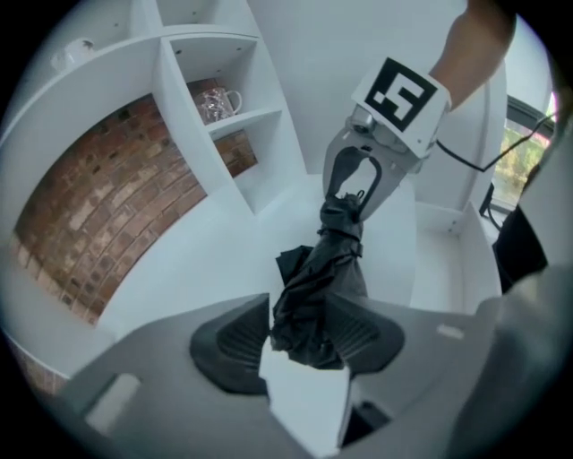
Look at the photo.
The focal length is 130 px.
Please give distance of pixel (362, 170) from pixel (195, 204).
a. 81.8 centimetres
b. 50.3 centimetres

a

For pixel (295, 134) and pixel (201, 292), which is farther from the camera?
a. pixel (201, 292)
b. pixel (295, 134)

b

What depth does the camera see pixel (207, 141) at?
a. 21.7 centimetres
b. 37.2 centimetres

a

hey which is further back, pixel (214, 229) or pixel (362, 170)
a. pixel (214, 229)
b. pixel (362, 170)

b

what depth is pixel (181, 155) at
a. 81.8 centimetres
b. 178.1 centimetres
c. 37.6 centimetres

c

